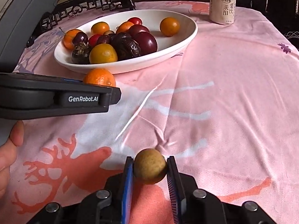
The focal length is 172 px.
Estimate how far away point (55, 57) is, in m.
0.23
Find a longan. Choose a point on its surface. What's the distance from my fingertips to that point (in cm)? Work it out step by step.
Where the fingertips would meet: pixel (153, 165), depth ~ 12.9 cm
Longan: pixel (150, 165), depth ~ 10.9 cm
Ahead = object depth - fingertip depth = 10.9 - 12.9 = -2.0 cm
Right of the fingertips ~ -0.2 cm
Down from the fingertips ~ -0.6 cm
Straight-line distance = sqrt(ahead**2 + right**2 + down**2) = sqrt((-2.0)**2 + (-0.2)**2 + (-0.6)**2) = 2.1 cm
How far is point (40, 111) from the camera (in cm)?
7.5
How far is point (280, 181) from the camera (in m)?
0.11
